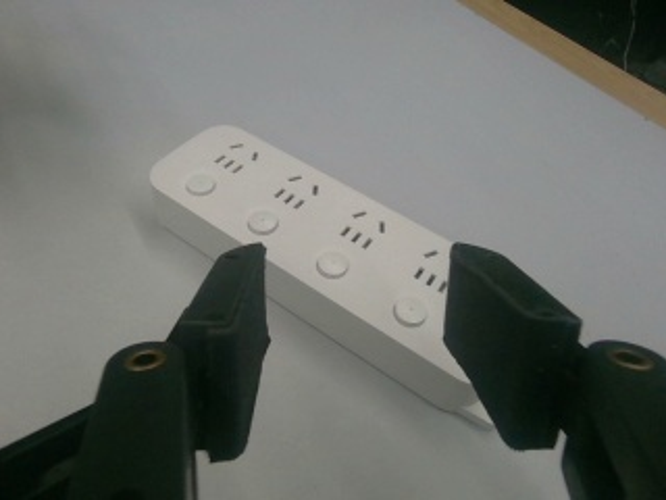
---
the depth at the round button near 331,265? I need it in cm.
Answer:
About 21 cm
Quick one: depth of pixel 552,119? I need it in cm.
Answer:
About 38 cm
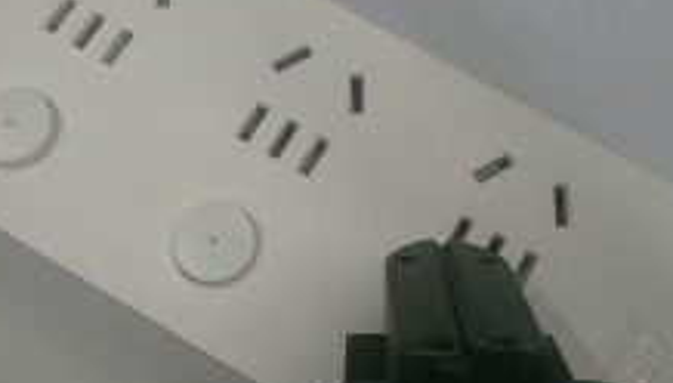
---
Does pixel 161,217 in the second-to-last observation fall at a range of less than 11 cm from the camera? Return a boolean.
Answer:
False
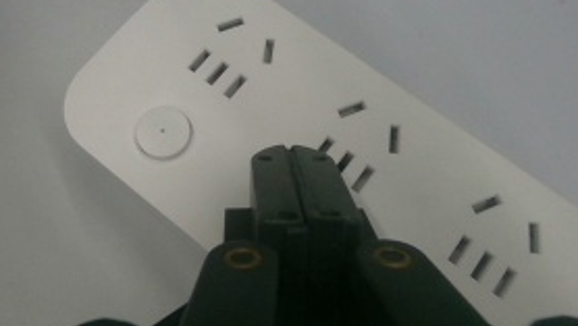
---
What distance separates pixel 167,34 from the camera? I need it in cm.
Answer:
About 13 cm
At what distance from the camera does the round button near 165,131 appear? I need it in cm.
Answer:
About 12 cm
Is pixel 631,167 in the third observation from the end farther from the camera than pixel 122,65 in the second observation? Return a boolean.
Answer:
True
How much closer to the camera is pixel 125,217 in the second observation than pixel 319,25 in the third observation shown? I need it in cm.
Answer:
5 cm
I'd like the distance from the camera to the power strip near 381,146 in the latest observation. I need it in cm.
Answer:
About 12 cm
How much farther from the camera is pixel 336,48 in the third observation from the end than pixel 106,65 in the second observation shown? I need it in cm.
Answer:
28 cm
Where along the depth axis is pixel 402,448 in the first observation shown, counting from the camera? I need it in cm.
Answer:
About 20 cm
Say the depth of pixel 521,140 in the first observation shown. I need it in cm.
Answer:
About 35 cm
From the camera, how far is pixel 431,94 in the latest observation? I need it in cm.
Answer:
About 17 cm
